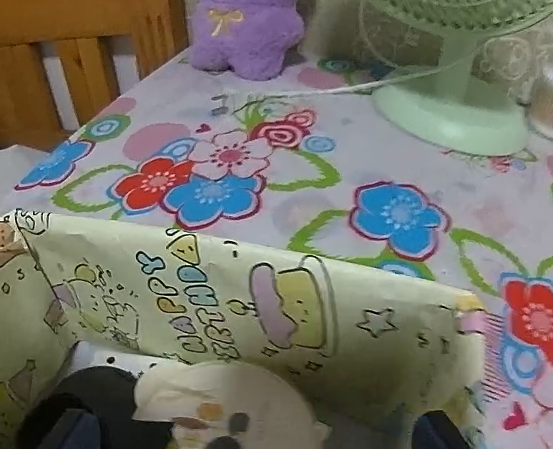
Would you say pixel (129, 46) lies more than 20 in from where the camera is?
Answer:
yep
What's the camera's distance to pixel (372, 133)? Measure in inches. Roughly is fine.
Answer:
About 16 in.
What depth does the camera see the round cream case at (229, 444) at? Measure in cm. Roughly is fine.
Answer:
It's roughly 15 cm from the lens.
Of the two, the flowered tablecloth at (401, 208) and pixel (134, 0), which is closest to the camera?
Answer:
The flowered tablecloth at (401, 208) is the nearer one.
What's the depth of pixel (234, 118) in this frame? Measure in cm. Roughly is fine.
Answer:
It's about 42 cm away.
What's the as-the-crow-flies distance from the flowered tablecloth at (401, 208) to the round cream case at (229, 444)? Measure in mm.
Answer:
Around 225 mm.
